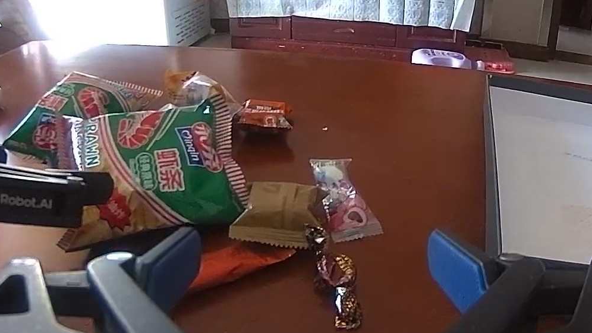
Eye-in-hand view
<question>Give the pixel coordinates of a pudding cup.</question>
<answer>No pudding cup visible</answer>
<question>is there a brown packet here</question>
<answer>Yep</answer>
